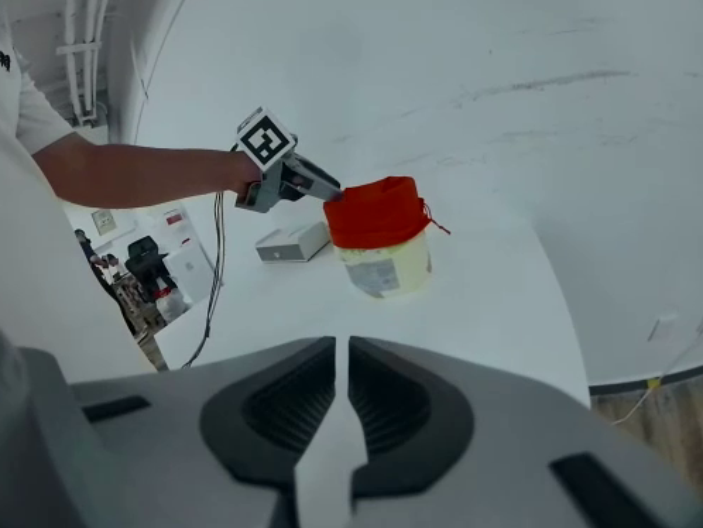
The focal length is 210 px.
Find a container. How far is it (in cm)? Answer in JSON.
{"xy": [377, 222], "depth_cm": 32.5}
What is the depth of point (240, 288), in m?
0.627
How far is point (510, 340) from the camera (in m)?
0.205
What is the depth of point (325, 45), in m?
0.457
